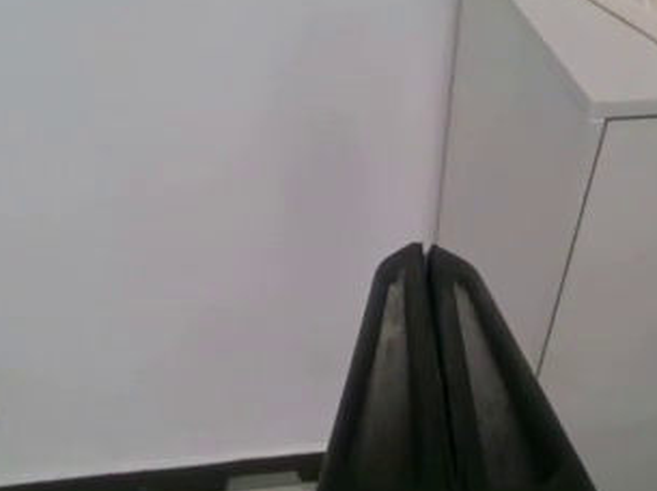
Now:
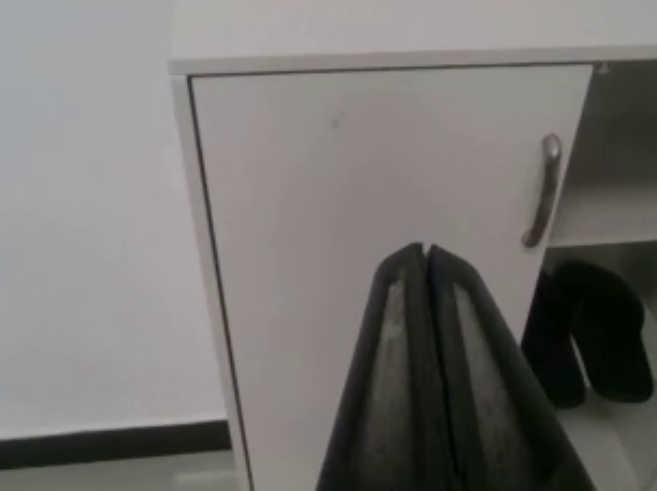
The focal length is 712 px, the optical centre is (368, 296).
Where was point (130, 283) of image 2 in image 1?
[322, 310]
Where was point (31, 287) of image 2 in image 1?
[223, 317]
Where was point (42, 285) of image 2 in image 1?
[235, 314]
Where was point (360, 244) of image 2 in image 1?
out of view
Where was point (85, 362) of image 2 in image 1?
[260, 390]
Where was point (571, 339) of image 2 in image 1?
out of view
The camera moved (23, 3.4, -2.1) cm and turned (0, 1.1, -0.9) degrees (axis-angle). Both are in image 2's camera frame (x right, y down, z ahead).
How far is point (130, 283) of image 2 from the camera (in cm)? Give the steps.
Same point in image 1: (322, 310)
Lens distortion: small
Without the rotation = (322, 310) rotated by (0, -1.1, 0.9) degrees = (308, 309)
Shift in x = 308 - 130 = 178 px
Pixels from centre = 308 - 368 = -60 px
Depth = (focal length * move right - pixels from centre * move ahead) / shift = (712 * 23 - (-60) * (-2.1)) / 178 = (16376 - 126) / 178 = 16250 / 178 = 91.3 cm
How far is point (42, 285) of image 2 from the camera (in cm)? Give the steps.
Same point in image 1: (235, 314)
Lens distortion: small
Without the rotation = (235, 314) rotated by (0, -1.1, 0.9) degrees = (221, 312)
Shift in x = 221 - 42 = 179 px
Pixels from centre = 221 - 368 = -147 px
Depth = (focal length * move right - pixels from centre * move ahead) / shift = (712 * 23 - (-147) * (-2.1)) / 179 = (16376 - 308.7) / 179 = 16067.3 / 179 = 89.8 cm
